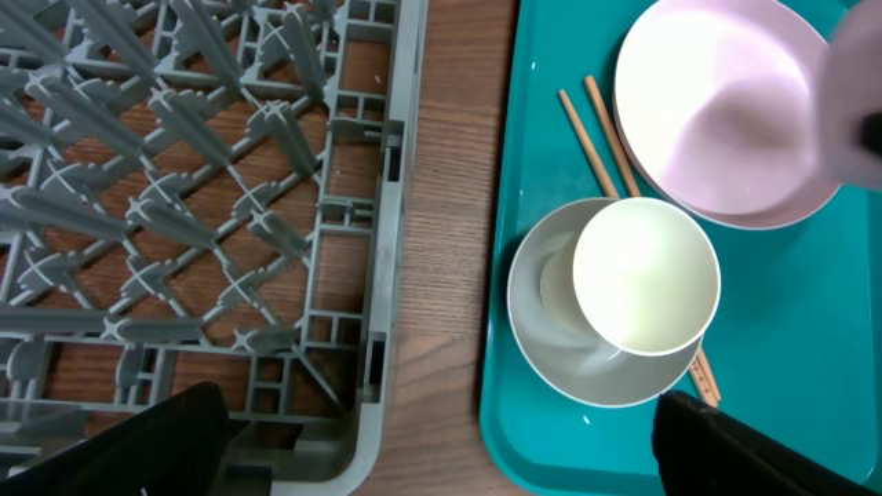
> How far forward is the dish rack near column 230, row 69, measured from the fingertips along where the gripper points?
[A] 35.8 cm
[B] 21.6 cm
B
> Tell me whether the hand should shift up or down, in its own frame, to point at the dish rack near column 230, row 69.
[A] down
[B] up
B
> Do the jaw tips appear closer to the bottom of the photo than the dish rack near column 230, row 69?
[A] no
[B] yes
B
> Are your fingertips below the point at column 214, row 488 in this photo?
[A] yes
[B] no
B
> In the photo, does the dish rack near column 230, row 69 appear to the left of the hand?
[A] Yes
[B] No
A
